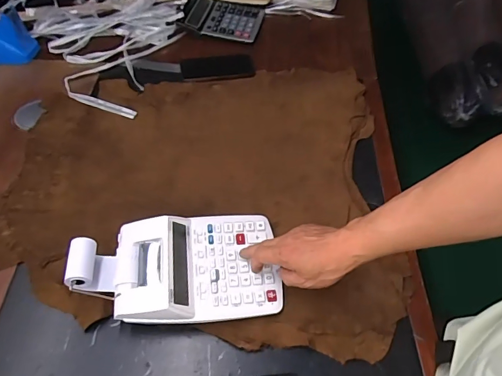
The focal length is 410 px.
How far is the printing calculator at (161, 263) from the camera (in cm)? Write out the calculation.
Opposite edges: (63, 278), (278, 274)
Actual span ≈ 29.7 cm
Span in the image = √((278 - 63)² + (278 - 274)²) = 215 px
Depth = focal length × actual span / span in the image = 410 × 29.7 / 215 = 56.6 cm
